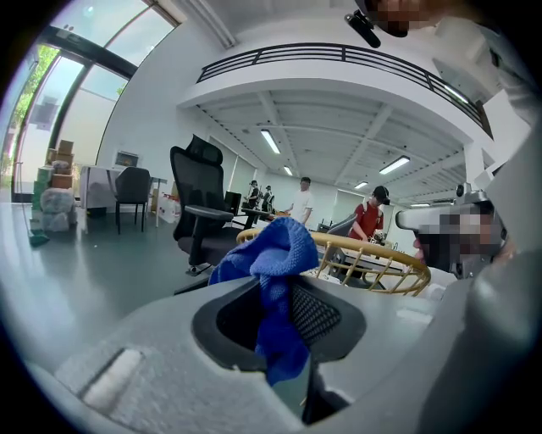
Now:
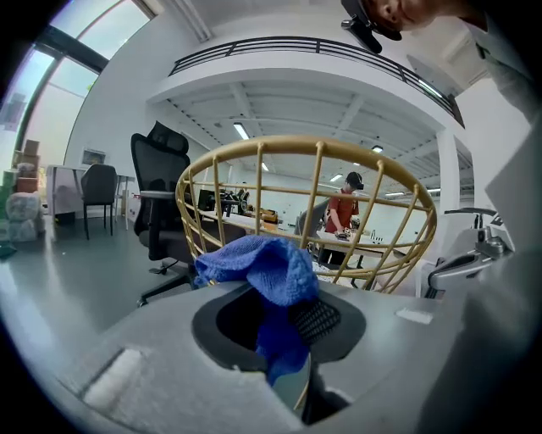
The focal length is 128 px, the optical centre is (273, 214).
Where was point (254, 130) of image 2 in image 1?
[281, 136]
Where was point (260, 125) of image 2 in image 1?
[287, 132]
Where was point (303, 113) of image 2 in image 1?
[330, 121]
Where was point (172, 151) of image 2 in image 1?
[207, 162]
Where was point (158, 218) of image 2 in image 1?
[200, 229]
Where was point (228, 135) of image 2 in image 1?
[255, 140]
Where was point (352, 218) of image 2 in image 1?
[376, 232]
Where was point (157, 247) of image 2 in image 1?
[198, 255]
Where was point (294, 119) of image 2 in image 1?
[320, 126]
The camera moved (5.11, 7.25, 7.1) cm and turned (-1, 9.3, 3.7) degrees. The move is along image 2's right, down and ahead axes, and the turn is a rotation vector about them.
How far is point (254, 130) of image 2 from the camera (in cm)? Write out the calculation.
Same point in image 1: (281, 136)
Lens distortion: too large to triangulate
Depth: about 297.1 cm
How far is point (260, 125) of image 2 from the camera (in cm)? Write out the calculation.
Same point in image 1: (287, 132)
Lens distortion: too large to triangulate
Depth: about 282.3 cm
